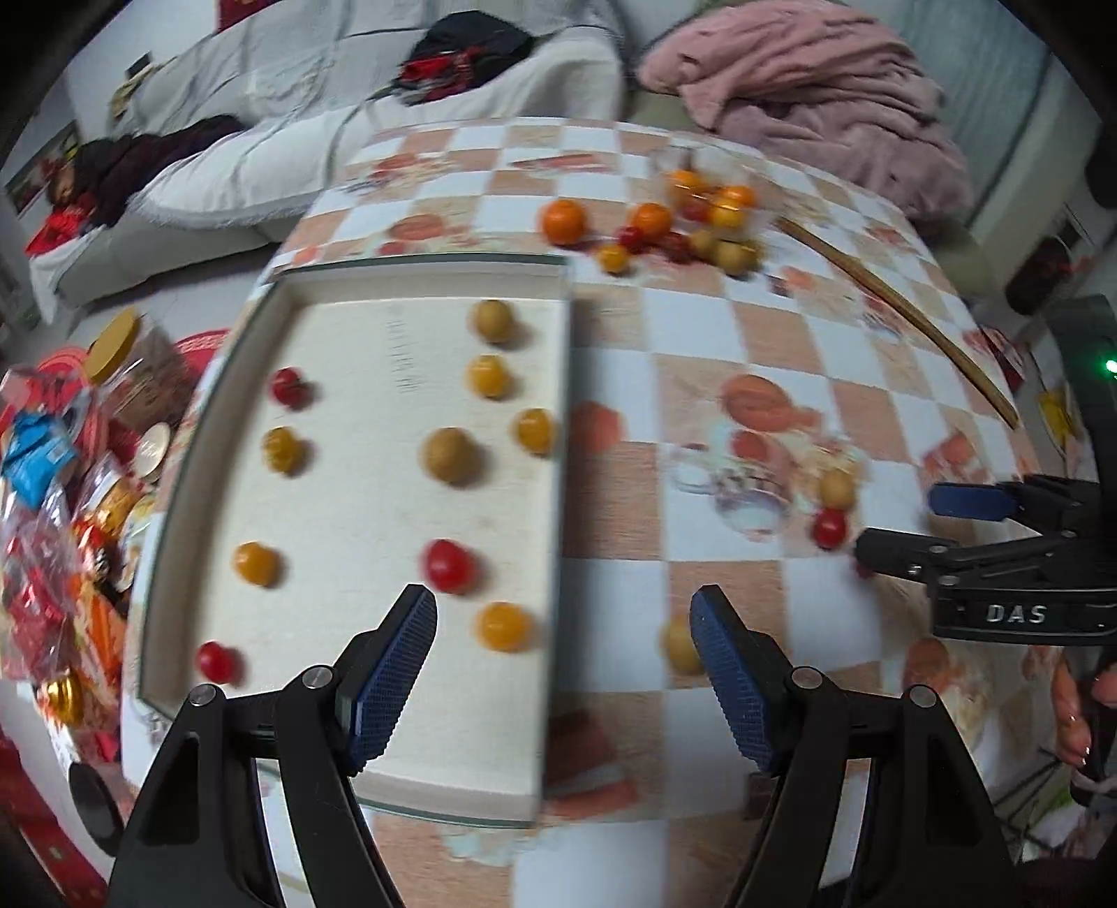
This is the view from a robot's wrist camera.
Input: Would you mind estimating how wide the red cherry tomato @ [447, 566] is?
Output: ~2.2 centimeters
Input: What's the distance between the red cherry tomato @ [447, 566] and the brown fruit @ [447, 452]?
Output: ~5.1 centimeters
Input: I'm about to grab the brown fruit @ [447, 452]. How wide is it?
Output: ~2.5 centimeters
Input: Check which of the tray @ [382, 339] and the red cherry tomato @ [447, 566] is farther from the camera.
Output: the tray
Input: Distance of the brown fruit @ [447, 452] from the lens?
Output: ~18.8 centimeters
